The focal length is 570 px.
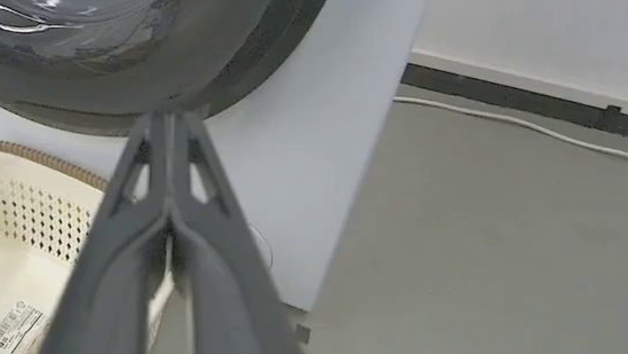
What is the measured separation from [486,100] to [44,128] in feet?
2.527

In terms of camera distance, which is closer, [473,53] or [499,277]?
[499,277]

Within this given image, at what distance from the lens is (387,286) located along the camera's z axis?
2.499 feet

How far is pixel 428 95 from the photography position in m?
1.062

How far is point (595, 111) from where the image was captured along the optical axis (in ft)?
3.420

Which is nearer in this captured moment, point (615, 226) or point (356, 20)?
point (356, 20)

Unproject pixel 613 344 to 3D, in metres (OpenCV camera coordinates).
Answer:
(0.333, 0.187, 0.776)

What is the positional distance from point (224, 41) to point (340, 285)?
0.423 m

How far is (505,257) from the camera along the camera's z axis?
33.00 inches

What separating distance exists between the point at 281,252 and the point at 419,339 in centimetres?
21.2

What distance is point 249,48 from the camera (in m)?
0.394

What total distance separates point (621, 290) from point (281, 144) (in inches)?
21.31

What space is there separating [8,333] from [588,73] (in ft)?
3.055

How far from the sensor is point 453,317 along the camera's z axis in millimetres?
751

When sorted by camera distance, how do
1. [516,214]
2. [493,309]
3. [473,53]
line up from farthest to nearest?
[473,53]
[516,214]
[493,309]

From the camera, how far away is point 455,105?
41.57 inches

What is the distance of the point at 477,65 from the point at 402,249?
1.278ft

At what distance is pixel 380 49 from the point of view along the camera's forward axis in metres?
0.432

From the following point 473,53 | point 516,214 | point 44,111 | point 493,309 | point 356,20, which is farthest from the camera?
point 473,53

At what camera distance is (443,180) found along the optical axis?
92.3 cm

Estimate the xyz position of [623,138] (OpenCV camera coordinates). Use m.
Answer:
(0.489, -0.070, 1.061)

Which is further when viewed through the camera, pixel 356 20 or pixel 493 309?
pixel 493 309

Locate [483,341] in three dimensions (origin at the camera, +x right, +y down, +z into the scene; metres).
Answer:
(0.183, 0.183, 0.736)
